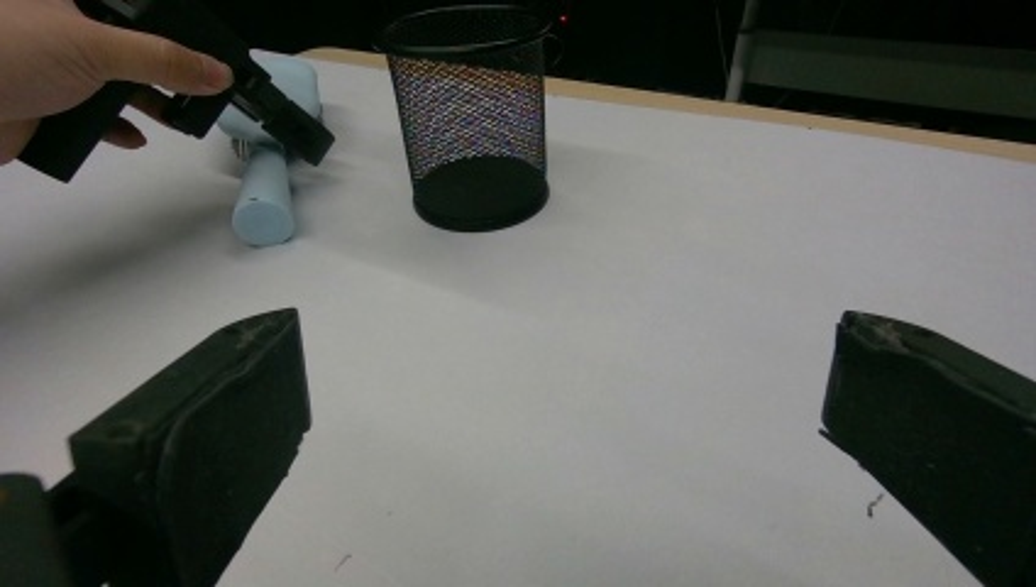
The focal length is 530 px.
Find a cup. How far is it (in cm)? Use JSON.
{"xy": [463, 52], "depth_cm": 23.3}
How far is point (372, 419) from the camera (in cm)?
20.3
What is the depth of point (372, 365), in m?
0.224
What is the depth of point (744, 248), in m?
0.273
